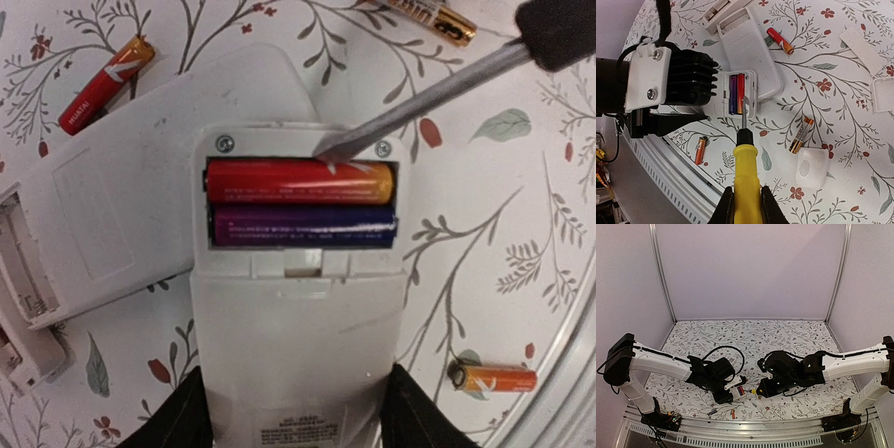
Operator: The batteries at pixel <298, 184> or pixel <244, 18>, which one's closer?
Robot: batteries at pixel <298, 184>
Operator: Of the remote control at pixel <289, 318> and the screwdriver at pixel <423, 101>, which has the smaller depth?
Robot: screwdriver
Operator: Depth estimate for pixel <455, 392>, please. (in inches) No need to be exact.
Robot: 4
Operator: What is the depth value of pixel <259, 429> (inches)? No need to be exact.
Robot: 3
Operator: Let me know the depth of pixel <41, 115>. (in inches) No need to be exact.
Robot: 4
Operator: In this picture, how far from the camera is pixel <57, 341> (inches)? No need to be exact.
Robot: 4
